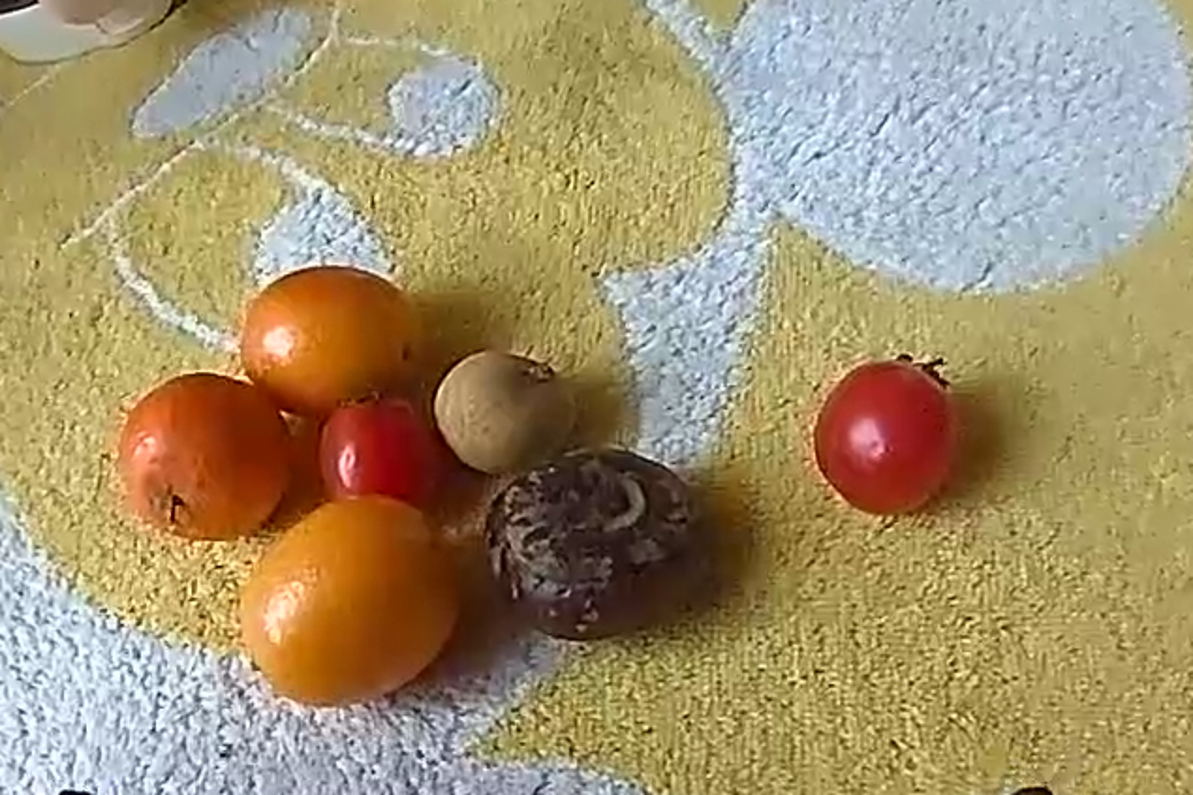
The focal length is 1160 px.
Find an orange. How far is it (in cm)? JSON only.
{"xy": [352, 606], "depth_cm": 21.5}
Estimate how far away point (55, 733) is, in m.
0.250
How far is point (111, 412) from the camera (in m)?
0.299
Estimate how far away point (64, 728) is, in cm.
25.0
